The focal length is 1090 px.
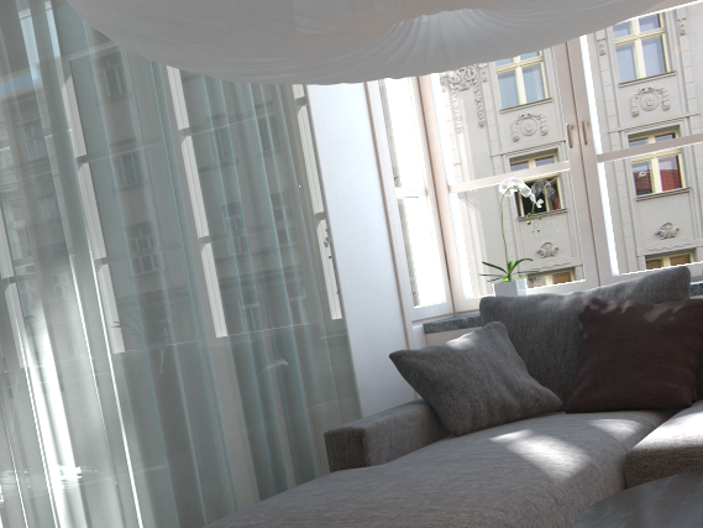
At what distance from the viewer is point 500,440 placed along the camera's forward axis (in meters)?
3.35

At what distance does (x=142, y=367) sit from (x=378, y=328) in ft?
4.55

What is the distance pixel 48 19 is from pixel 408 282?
1.96 meters

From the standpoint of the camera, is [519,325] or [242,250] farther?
[519,325]

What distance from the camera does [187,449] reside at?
3216 millimetres

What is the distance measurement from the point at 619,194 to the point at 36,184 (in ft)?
199

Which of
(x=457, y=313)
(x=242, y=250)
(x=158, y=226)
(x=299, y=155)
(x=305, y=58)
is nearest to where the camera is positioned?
(x=305, y=58)

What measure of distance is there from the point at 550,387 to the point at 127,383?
62.7 inches

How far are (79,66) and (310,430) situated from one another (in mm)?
1406

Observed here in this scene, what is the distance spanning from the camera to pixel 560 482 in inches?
106

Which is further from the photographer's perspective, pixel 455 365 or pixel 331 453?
pixel 455 365

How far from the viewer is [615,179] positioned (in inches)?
2422

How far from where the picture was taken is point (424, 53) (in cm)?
253

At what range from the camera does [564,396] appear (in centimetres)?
388

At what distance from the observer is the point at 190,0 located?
79.8 inches

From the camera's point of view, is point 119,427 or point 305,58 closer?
point 305,58

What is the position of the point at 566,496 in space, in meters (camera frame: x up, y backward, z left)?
(-0.57, -2.65, -0.53)

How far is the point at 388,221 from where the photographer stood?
451 centimetres

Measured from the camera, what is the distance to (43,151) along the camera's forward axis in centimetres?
296

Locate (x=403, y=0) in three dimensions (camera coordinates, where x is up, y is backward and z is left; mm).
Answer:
(466, -2055, -96)

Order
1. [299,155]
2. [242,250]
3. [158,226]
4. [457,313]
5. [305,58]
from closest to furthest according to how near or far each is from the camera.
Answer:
[305,58], [158,226], [242,250], [299,155], [457,313]

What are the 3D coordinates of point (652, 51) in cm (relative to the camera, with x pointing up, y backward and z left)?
(1132, -5992, -1620)

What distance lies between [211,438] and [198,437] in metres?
0.06
